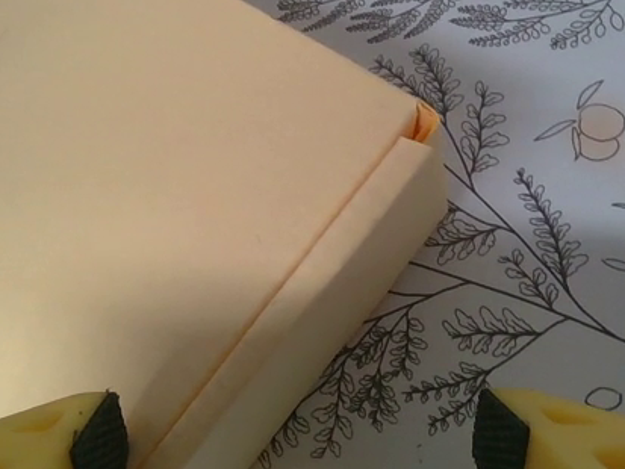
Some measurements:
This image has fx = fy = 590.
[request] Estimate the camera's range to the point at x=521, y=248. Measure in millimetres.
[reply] The camera is 127mm from the point at x=521, y=248.
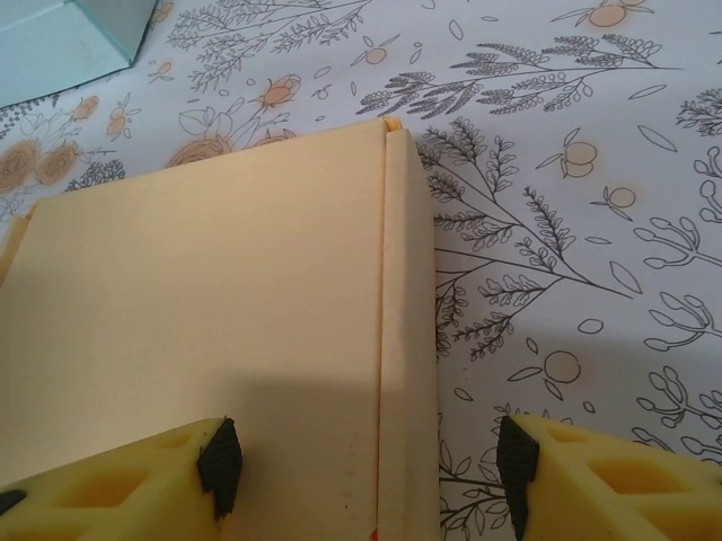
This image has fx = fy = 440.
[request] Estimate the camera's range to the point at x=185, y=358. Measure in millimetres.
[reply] The camera is 110mm from the point at x=185, y=358.
